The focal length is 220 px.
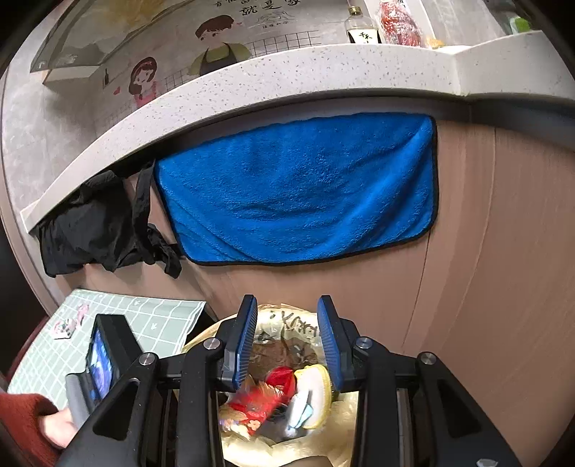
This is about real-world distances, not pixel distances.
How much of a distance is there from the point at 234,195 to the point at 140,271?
28.5 cm

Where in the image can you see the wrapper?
(265,397)

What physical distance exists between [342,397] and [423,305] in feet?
0.70

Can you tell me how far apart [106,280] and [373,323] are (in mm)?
620

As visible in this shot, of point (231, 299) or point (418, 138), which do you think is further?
point (231, 299)

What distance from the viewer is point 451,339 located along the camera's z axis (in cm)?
25.3

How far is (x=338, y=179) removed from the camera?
22.9 cm

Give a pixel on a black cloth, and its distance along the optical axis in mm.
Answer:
(97, 222), 296 mm

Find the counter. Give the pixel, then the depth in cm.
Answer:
(359,69), 15.4 cm

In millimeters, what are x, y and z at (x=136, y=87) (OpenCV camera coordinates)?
(-705, -734, 655)

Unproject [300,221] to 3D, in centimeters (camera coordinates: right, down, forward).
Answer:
(1.7, -2.6, 26.1)

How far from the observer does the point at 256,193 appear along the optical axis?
9.80 inches

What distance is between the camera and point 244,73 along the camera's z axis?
17.1cm

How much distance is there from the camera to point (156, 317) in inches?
13.72

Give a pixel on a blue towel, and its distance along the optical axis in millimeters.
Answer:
(297, 189), 240 millimeters

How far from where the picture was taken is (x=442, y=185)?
0.702 feet

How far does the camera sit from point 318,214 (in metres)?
0.25

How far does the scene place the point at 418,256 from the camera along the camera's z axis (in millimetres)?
267

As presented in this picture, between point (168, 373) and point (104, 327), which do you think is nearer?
point (168, 373)

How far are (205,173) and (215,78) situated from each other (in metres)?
0.12

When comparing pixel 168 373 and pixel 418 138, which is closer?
pixel 168 373
